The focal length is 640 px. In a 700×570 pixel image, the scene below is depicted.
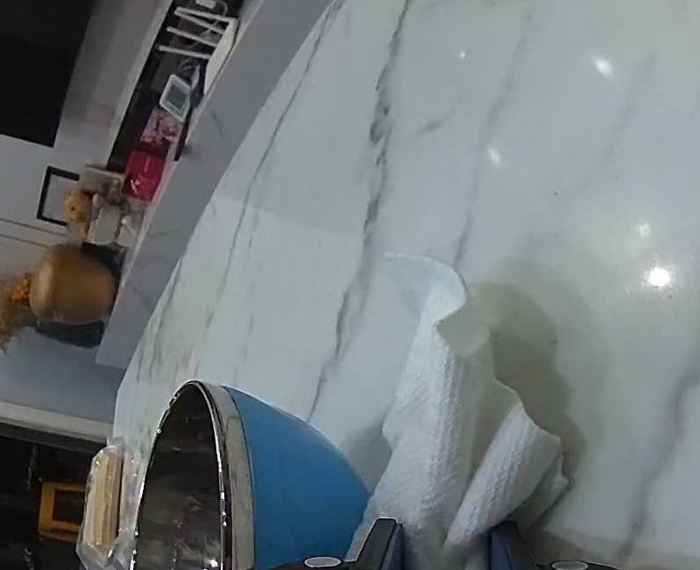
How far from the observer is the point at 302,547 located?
144 millimetres

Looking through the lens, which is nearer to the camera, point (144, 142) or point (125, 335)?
point (144, 142)

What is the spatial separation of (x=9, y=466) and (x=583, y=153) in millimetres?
3443

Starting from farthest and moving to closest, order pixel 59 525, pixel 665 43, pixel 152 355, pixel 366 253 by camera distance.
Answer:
1. pixel 59 525
2. pixel 152 355
3. pixel 366 253
4. pixel 665 43

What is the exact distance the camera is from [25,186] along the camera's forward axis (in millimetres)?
2256

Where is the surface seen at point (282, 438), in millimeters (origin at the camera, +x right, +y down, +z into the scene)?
(-18, 38, 165)

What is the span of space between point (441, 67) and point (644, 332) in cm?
17.7

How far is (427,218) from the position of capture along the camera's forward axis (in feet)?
0.831

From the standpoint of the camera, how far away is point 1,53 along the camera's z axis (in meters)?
1.665

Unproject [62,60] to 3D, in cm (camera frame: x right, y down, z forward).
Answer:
(-85.3, -67.3, 172.8)

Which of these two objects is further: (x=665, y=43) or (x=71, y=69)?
(x=71, y=69)

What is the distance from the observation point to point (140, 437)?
2.314ft

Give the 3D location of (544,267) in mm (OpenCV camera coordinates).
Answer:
(56, -6, 184)

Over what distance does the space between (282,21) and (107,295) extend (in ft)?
4.937

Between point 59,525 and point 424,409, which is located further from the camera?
point 59,525

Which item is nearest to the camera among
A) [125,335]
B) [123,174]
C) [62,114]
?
[62,114]

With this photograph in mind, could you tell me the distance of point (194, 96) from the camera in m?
1.856

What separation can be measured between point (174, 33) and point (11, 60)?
0.510 meters

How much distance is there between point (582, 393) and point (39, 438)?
3002 mm

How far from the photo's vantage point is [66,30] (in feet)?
5.395

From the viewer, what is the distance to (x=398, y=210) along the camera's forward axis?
0.914 ft

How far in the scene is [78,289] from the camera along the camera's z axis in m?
2.491

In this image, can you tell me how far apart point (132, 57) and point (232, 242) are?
1600 mm
